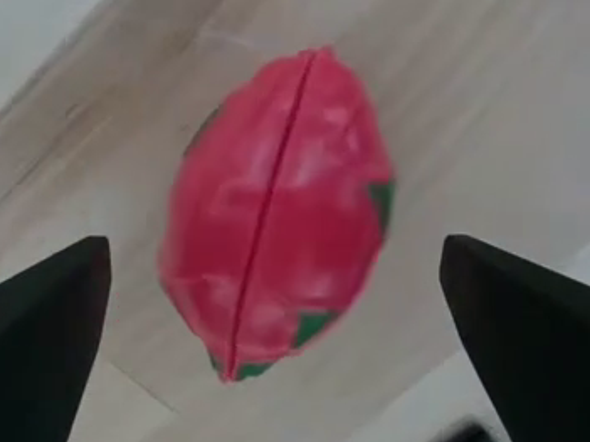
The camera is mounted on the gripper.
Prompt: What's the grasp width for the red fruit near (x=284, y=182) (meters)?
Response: Close to 0.052 m.

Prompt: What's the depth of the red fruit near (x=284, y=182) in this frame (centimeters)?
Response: It's roughly 9.8 cm from the lens.

